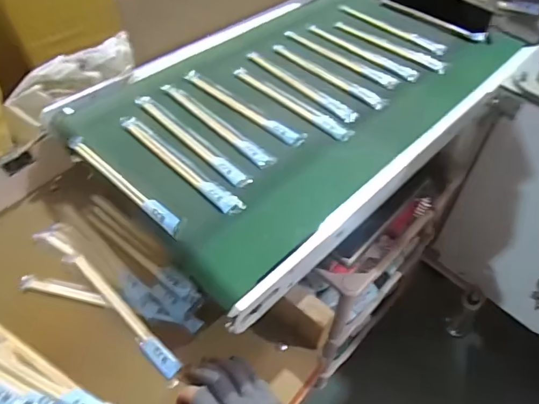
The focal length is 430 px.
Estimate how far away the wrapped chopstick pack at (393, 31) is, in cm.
77.9
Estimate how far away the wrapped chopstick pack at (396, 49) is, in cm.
74.6
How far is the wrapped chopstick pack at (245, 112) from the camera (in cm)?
61.7
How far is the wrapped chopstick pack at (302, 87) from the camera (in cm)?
65.4
